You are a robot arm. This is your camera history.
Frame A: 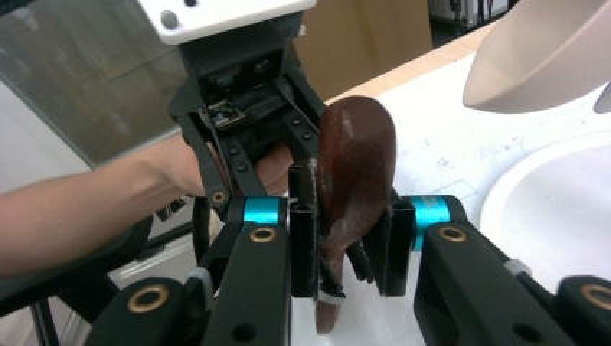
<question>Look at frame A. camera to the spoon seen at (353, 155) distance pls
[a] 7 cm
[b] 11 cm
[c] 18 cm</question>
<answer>[a]</answer>
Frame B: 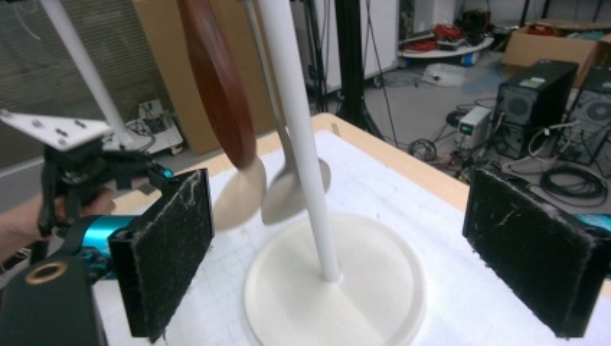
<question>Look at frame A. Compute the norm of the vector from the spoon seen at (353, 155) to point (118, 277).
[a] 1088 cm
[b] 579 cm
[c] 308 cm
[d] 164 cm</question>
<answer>[d]</answer>
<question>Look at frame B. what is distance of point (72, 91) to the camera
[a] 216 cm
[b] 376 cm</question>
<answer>[a]</answer>
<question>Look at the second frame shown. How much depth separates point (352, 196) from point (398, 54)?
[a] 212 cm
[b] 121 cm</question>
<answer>[a]</answer>
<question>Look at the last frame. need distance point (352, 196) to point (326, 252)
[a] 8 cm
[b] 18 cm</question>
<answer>[b]</answer>
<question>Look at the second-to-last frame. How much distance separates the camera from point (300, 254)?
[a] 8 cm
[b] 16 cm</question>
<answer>[a]</answer>
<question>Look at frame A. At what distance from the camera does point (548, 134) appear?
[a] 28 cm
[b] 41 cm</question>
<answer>[a]</answer>
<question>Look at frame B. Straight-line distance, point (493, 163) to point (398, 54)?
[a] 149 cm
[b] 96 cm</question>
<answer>[a]</answer>
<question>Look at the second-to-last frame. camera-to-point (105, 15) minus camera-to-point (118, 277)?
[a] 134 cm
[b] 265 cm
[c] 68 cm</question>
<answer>[c]</answer>
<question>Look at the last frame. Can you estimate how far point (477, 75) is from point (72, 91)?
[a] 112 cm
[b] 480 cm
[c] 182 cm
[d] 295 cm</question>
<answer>[d]</answer>
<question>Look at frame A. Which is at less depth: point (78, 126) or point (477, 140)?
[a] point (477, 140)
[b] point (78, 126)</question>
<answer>[a]</answer>
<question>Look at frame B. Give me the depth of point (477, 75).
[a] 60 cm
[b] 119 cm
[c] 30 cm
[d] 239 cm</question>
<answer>[d]</answer>
